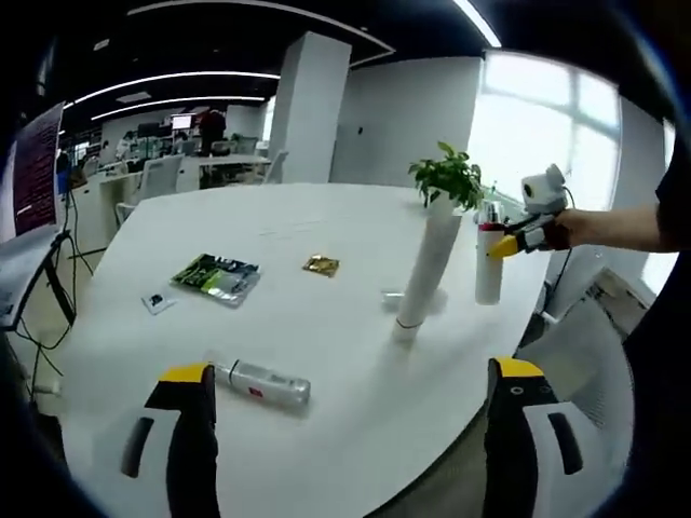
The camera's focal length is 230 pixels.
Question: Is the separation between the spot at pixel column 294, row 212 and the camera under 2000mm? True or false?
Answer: True

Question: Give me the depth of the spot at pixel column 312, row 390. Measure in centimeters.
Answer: 22.6cm

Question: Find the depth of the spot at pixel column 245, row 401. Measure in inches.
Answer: 7.6in

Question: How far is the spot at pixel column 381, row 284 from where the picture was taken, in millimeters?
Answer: 444mm

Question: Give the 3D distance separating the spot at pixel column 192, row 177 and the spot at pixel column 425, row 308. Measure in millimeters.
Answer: 2413mm

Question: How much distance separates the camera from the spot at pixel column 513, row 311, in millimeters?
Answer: 420mm

